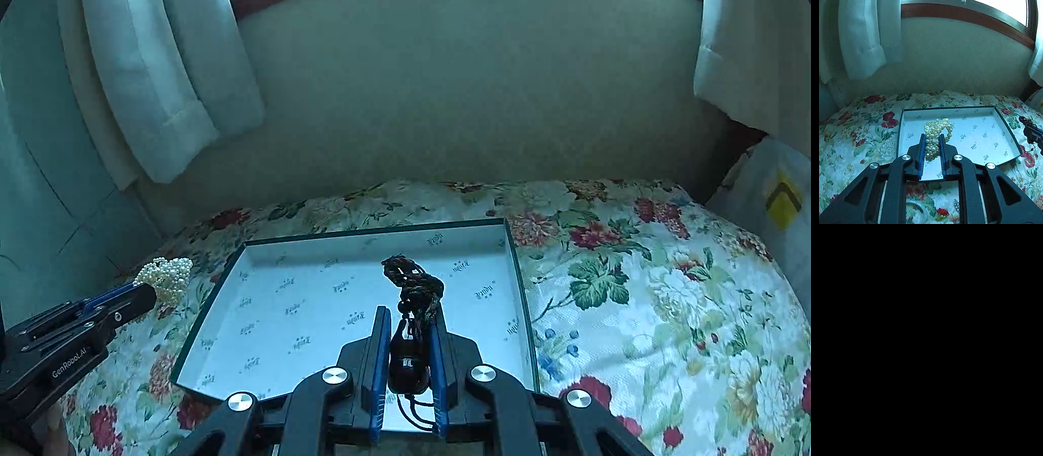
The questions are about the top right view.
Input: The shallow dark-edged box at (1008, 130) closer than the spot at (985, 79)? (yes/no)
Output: Yes.
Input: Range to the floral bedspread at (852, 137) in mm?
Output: About 268 mm.
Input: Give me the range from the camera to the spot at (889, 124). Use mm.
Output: About 324 mm.
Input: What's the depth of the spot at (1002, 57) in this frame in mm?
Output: About 429 mm.
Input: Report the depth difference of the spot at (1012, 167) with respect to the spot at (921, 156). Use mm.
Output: About 121 mm.
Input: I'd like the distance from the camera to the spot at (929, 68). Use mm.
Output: About 465 mm.
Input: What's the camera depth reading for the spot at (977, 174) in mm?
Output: About 60 mm.
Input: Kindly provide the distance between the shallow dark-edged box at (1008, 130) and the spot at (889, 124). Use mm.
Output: About 387 mm.
